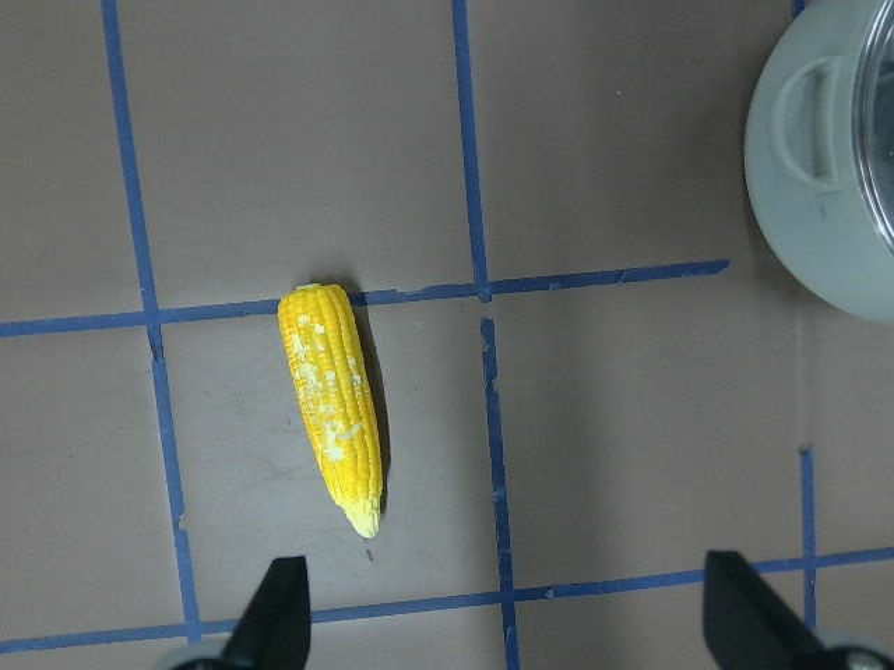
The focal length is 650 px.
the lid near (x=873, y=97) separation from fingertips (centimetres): 33.5
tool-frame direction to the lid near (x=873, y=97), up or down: up
